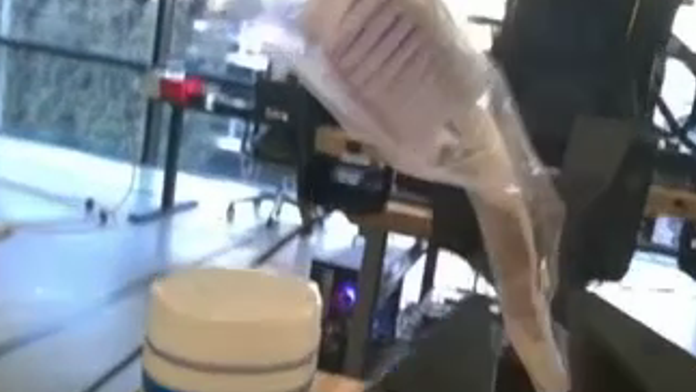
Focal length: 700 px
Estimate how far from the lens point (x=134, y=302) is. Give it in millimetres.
3273 millimetres.
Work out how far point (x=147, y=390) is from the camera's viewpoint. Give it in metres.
0.447 metres.
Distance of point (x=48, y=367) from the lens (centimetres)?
262.0 centimetres.
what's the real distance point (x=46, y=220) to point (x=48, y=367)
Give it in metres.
1.805 metres.
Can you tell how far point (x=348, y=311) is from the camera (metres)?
2.445 metres.
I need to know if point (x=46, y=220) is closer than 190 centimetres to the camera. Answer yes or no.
No.
